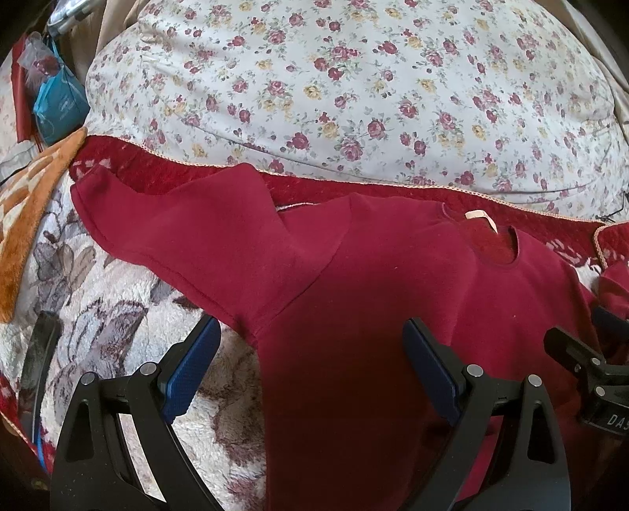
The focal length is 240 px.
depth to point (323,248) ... 18.3 centimetres.
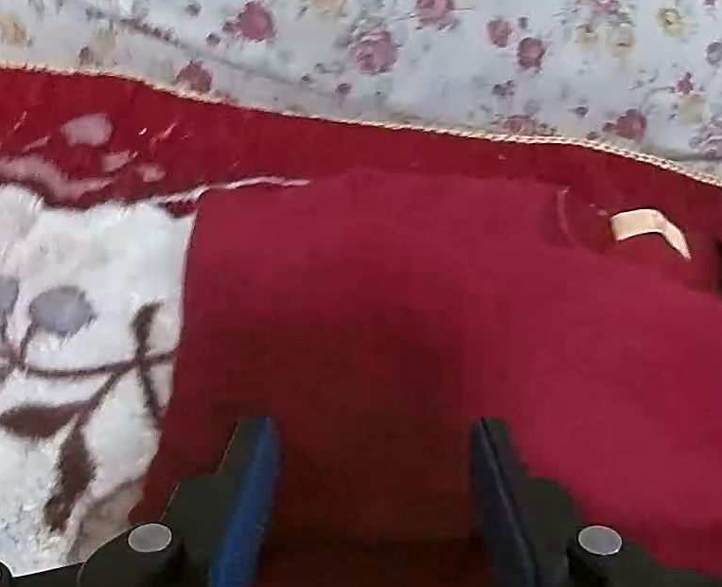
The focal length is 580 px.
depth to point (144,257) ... 23.0 centimetres.
